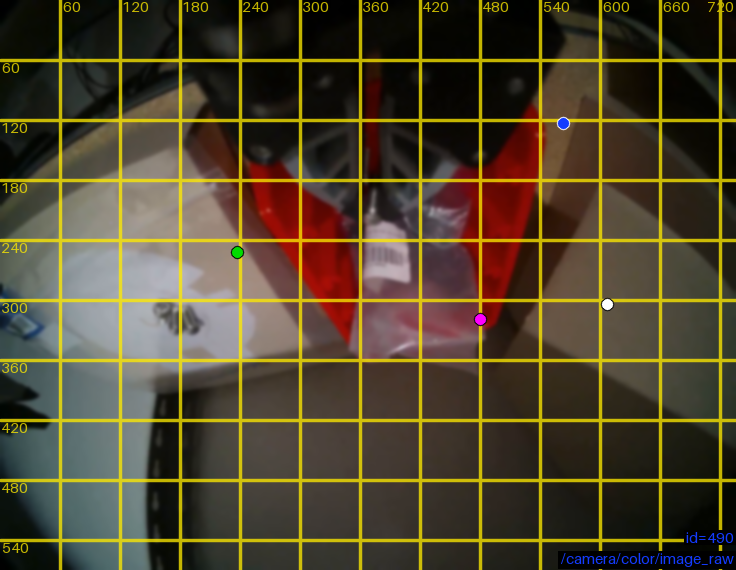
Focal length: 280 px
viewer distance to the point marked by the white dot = 4.7 in
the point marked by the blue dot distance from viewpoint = 6.3 in
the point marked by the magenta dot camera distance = 5.1 in
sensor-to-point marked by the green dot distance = 5.5 in
